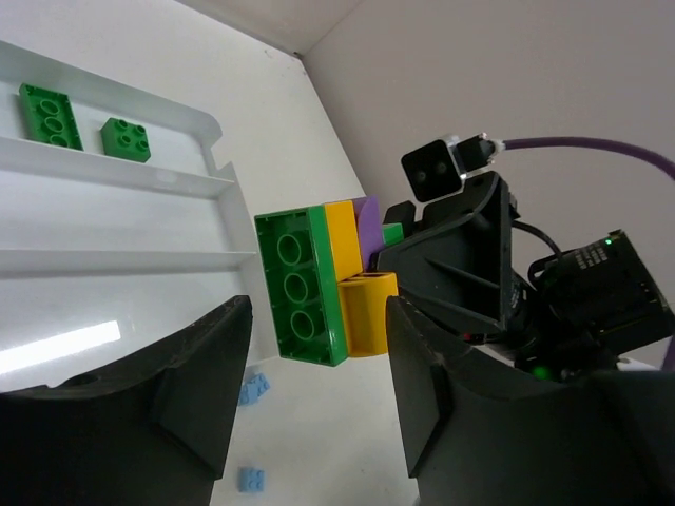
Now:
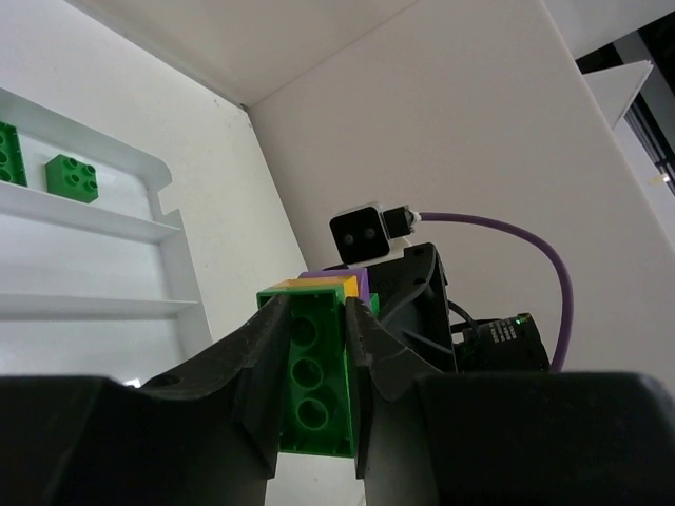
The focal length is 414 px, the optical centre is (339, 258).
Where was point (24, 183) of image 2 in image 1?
[80, 148]
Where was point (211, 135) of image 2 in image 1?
[263, 86]
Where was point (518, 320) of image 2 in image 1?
[608, 240]
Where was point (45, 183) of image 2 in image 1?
[102, 147]
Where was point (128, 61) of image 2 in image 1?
[172, 20]
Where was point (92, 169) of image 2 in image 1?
[142, 129]
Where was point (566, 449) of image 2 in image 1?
on the gripper
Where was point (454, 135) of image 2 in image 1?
[529, 47]
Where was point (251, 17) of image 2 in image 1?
out of view
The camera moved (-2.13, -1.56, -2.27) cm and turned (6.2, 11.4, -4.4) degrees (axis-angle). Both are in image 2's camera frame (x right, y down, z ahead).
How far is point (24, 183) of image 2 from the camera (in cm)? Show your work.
In image 1: (80, 148)
Lens distortion: small
With the camera's turn undone = (80, 148) rotated by (-6.2, -11.4, 4.4) degrees = (-33, 156)
Disparity in x = -33 - 24 = -57 px
Pixels from centre = -33 - 339 = -372 px
Depth = (focal length * move right - pixels from centre * move ahead) / disparity = (414 * (-2.13) - (-372) * (-2.27)) / (-57) = (-881.82 - 844.44) / (-57) = -1726.26 / (-57) = 30.3 cm
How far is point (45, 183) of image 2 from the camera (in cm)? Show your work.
In image 1: (102, 147)
Lens distortion: small
With the camera's turn undone = (102, 147) rotated by (-6.2, -11.4, 4.4) degrees = (-5, 158)
Disparity in x = -5 - 45 = -50 px
Pixels from centre = -5 - 339 = -344 px
Depth = (focal length * move right - pixels from centre * move ahead) / disparity = (414 * (-2.13) - (-344) * (-2.27)) / (-50) = (-881.82 - 780.88) / (-50) = -1662.7 / (-50) = 33.3 cm
